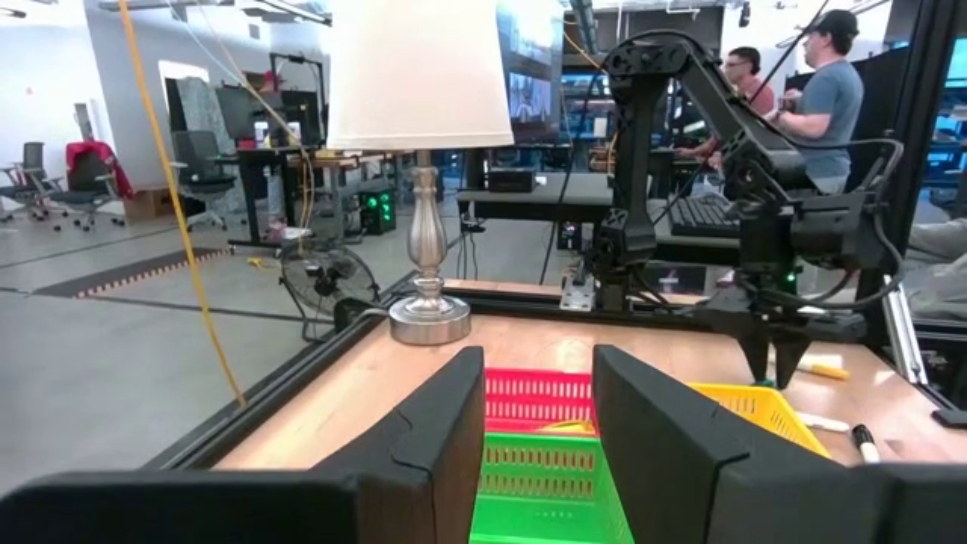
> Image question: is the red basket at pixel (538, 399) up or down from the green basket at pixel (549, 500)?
up
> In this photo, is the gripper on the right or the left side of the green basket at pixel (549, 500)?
left
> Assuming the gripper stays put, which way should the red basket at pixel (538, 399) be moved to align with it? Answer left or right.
left
